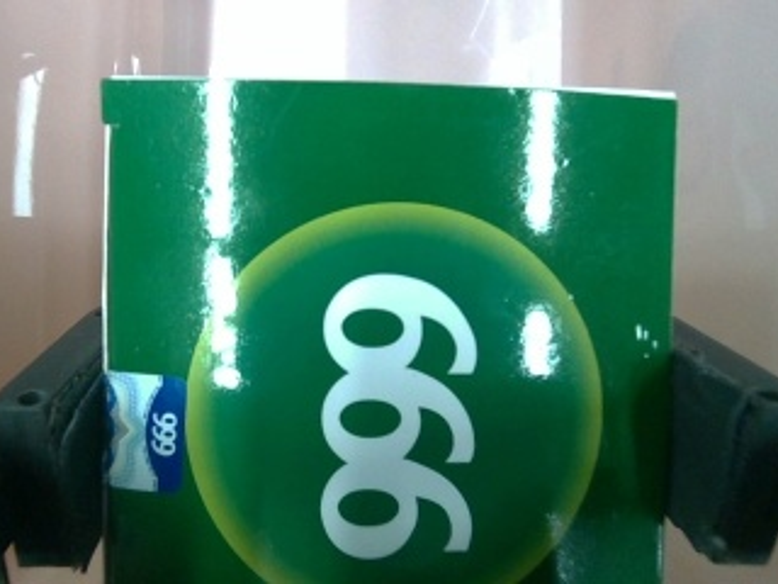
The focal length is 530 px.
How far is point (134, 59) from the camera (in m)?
0.191
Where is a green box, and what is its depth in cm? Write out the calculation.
Position in the image: (390, 242)
Edge pixels: (105, 330), (669, 330)
Apparent span = 669 - 105 = 564 px
Physical span ~ 7.7 cm
Distance from the camera = focal length * physical span / apparent span = 530 * 7.7 / 564 = 7.2 cm
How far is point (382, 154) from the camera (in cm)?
7.0
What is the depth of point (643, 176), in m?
0.070
